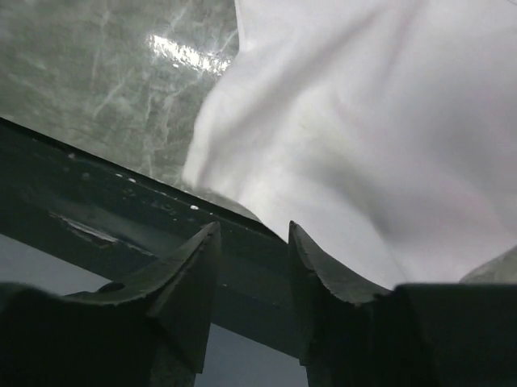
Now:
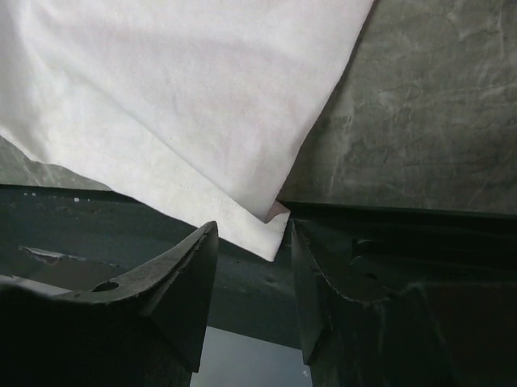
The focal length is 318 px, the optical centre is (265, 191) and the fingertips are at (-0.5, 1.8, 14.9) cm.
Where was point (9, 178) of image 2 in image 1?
[107, 154]
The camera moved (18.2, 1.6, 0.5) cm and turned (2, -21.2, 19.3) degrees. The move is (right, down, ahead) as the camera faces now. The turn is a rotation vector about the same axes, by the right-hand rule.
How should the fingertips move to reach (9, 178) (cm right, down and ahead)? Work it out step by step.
Same point in image 1: (107, 154)
Lens distortion: small
Without the rotation = (107, 154) rotated by (-2, 21.2, -19.3) degrees = (233, 198)
Shift in x = 233 - 9 = 224 px
Pixels from centre = 233 - 265 = -32 px
Depth = (focal length · move right - pixels from centre · move ahead) / shift = (318 · 18.2 - (-32) · 0.5) / 224 = (5787.6 - (-16)) / 224 = 5803.6 / 224 = 25.9 cm
Right of the camera ≈ -21.1 cm
Down from the camera ≈ -1.1 cm
From the fingertips = (right, down, depth) - fingertips = (-21.1, -1.1, 25.9) - (-0.5, 1.8, 14.9) = (-20.6, -2.9, 11.0) cm
Would the fingertips close on that exact spot? no
